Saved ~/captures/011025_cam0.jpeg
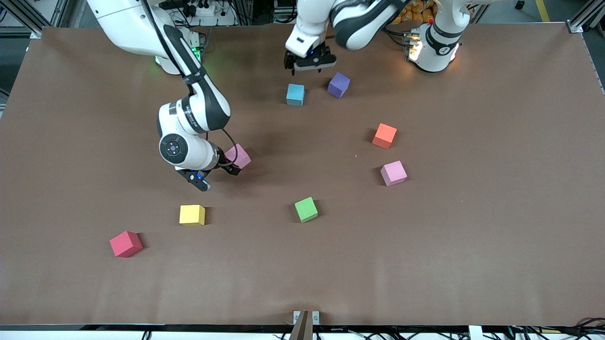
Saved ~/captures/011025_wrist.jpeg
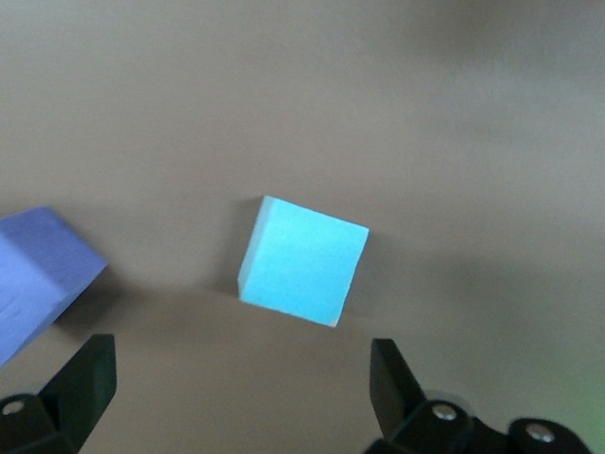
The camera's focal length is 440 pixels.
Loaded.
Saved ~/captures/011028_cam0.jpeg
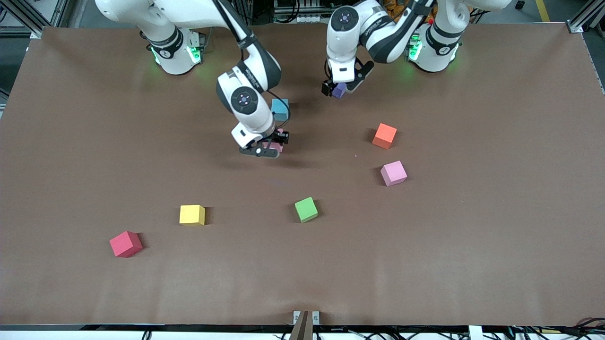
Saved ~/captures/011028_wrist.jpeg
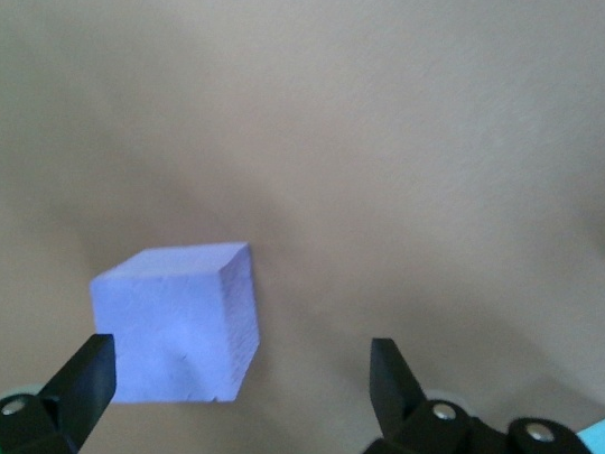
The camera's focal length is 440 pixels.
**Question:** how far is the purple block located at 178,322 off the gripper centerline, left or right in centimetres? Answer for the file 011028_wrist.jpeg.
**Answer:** It comes to 3.0 centimetres to the left.

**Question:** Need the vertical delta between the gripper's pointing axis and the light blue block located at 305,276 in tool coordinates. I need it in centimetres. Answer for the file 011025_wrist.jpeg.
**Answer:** Move 1.1 centimetres up.

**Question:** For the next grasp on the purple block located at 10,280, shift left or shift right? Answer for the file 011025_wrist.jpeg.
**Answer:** Pretty sure it's left.

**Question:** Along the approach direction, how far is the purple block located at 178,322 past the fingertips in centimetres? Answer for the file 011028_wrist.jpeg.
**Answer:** Around 2.4 centimetres forward.

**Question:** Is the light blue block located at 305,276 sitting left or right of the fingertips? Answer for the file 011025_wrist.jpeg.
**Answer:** I'm going with right.

